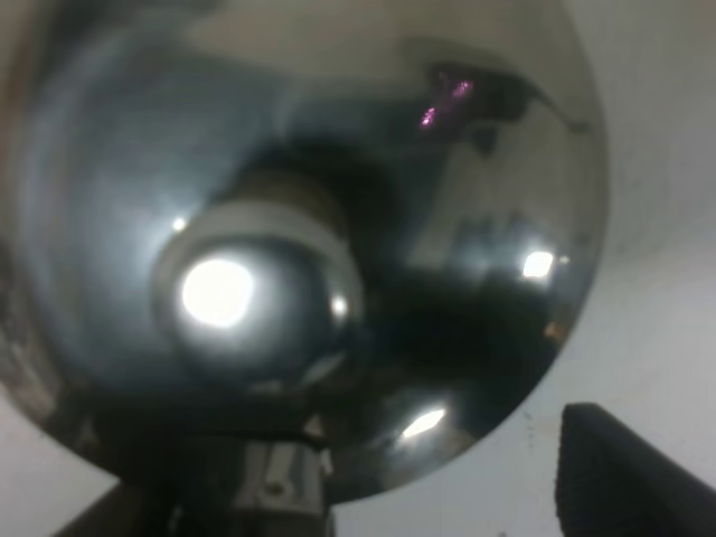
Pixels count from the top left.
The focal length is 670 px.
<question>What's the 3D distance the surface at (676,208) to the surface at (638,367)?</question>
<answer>Around 42 mm.</answer>
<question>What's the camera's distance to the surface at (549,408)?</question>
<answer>The surface at (549,408) sits about 179 mm away.</answer>
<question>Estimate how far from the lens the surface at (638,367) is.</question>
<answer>Approximately 177 mm.</answer>
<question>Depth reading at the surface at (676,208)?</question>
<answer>It's 166 mm away.</answer>
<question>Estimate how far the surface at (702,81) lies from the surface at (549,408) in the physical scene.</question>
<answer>I get 88 mm.</answer>
